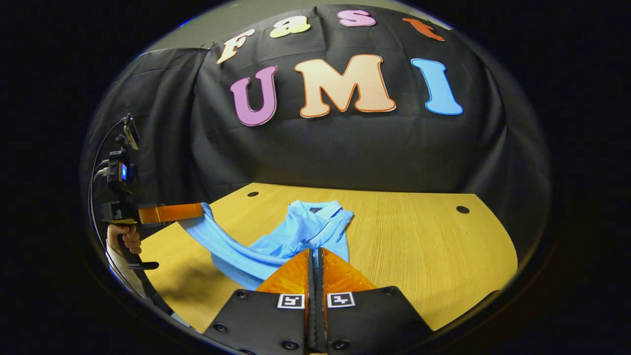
Nearer to camera: the surface at 204,100, or the surface at 355,206?
Answer: the surface at 355,206
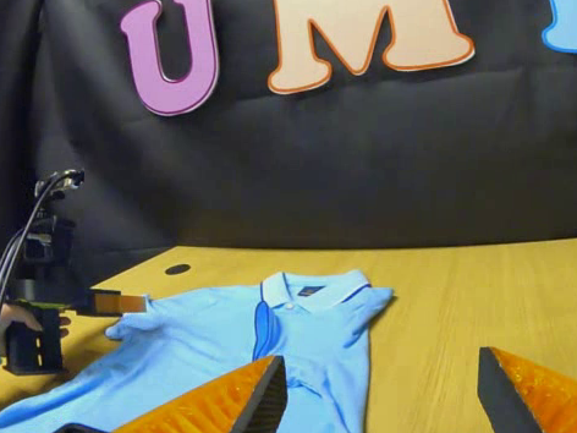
Nearer to camera: the surface at 51,99, or the surface at 531,36?
Answer: the surface at 531,36
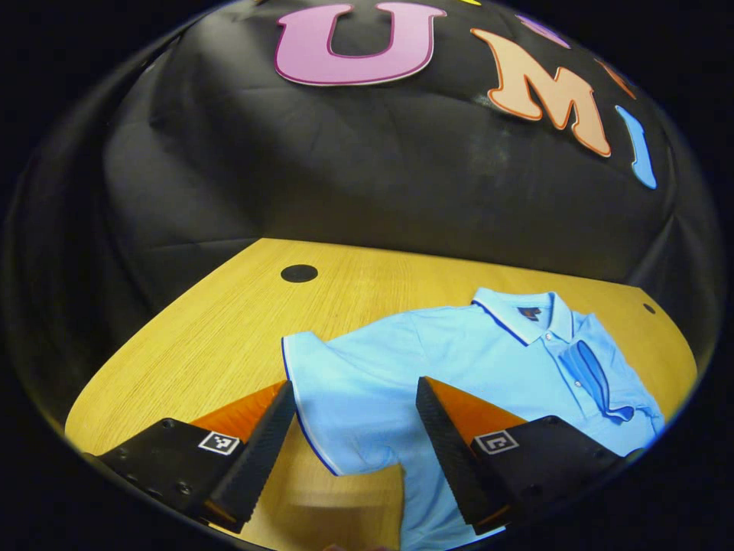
Nearer to camera: the surface at 473,405, or the surface at 305,229?
Answer: the surface at 473,405
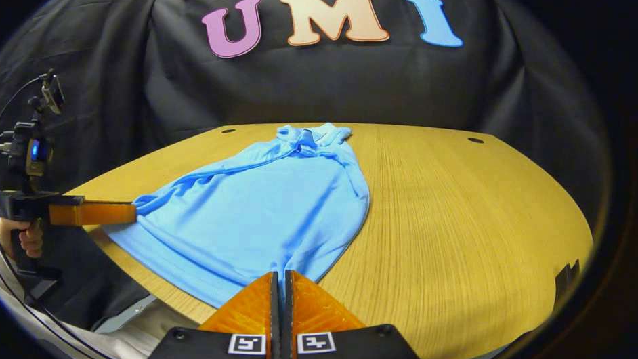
Nearer to camera: the surface at 397,261, or the surface at 343,227?
Answer: the surface at 397,261
